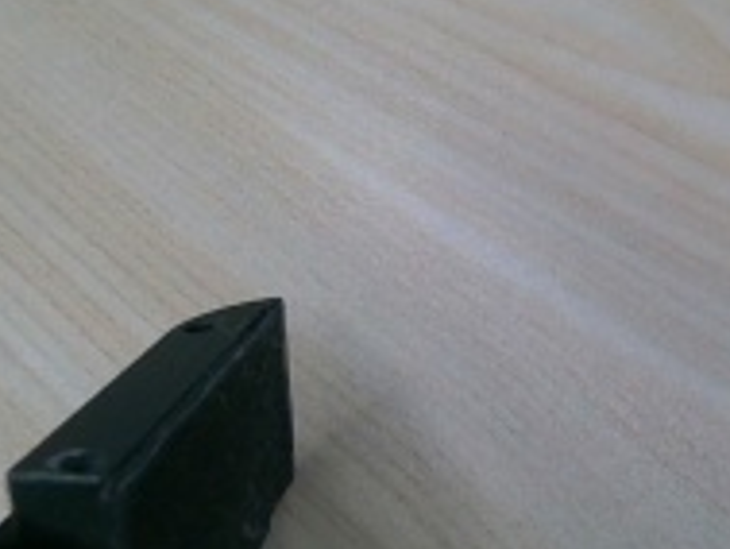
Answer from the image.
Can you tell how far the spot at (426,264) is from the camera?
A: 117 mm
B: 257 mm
A: 117 mm
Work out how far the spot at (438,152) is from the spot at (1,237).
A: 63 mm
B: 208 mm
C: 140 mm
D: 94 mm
A: 63 mm
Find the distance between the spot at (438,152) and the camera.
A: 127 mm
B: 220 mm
A: 127 mm
